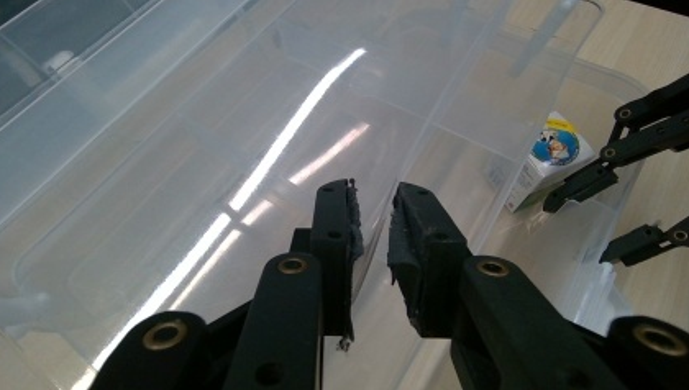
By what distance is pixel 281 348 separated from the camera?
5.2cm

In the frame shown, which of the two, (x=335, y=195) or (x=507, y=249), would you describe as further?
(x=507, y=249)

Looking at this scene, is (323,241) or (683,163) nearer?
(323,241)

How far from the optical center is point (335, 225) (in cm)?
8.5

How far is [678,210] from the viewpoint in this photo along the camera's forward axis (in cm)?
29.8

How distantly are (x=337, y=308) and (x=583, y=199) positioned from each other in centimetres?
19.8

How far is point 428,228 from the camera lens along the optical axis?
3.26 inches

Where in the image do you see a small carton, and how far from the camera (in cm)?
(545, 159), 25.2 cm

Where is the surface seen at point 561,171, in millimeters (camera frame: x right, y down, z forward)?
(154, -17, 251)

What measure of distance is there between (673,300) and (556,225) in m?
0.10

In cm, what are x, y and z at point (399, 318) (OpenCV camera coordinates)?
(4.2, 9.5, 27.3)

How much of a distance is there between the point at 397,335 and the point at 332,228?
0.21 m

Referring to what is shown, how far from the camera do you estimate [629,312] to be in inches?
10.36

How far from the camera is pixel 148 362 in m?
0.05

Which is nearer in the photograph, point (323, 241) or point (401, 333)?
point (323, 241)

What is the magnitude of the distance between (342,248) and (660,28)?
513 millimetres

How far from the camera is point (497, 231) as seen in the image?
29.9 centimetres

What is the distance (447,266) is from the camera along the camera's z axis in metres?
0.08
